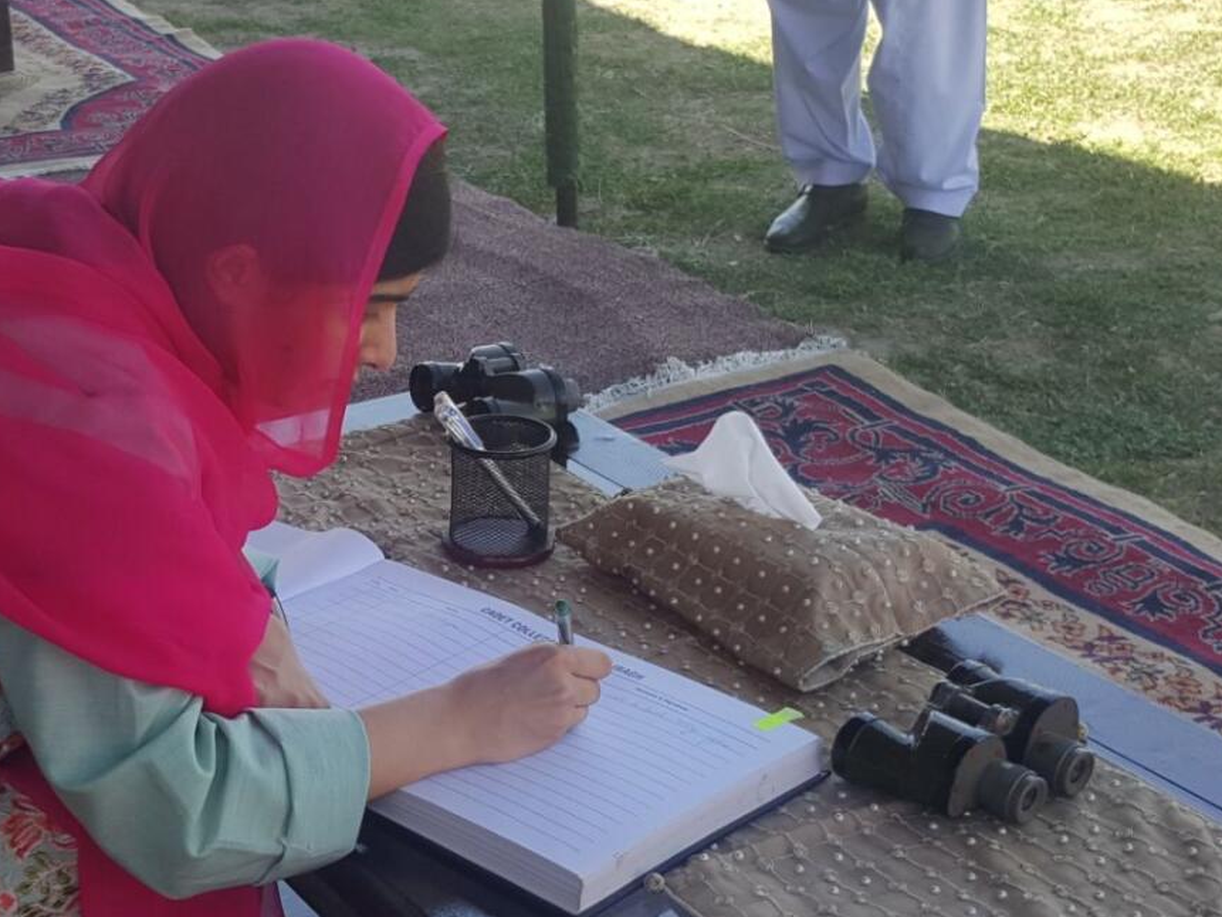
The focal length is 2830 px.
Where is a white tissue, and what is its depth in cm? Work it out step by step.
Pixel: (745, 471)
Edge pixels: (703, 440), (818, 521)
Apparent size = √((818 − 703)² + (521 − 440)²) = 141 px
Real size ≈ 8.9 cm
Depth = focal length × real size ÷ apparent size = 2830 × 8.9 ÷ 141 = 178.6 cm
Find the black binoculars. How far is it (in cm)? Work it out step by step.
Pixel: (971, 745)
Edge pixels: (830, 753), (1083, 745)
Apparent size = √((1083 − 830)² + (753 − 745)²) = 253 px
Real size ≈ 13.9 cm
Depth = focal length × real size ÷ apparent size = 2830 × 13.9 ÷ 253 = 155.5 cm
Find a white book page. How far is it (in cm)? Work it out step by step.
Pixel: (562, 782)
Edge pixels: (285, 603), (741, 812)
Apparent size = √((741 − 285)² + (812 − 603)²) = 502 px
Real size ≈ 28.4 cm
Depth = focal length × real size ÷ apparent size = 2830 × 28.4 ÷ 502 = 160.1 cm
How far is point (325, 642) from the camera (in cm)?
172.2
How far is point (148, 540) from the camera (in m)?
1.449
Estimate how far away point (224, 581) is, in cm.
147.5
